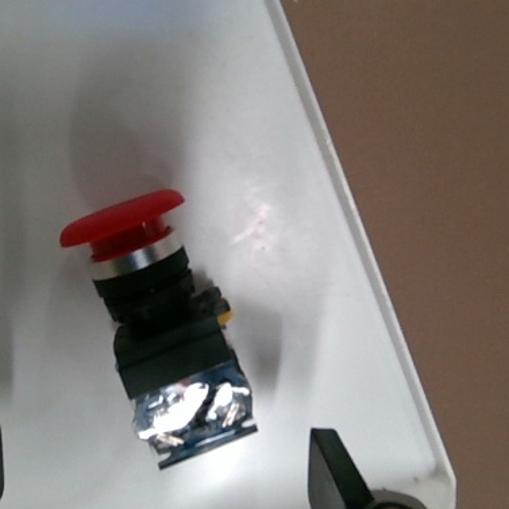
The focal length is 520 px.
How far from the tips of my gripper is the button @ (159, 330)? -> about 37 mm
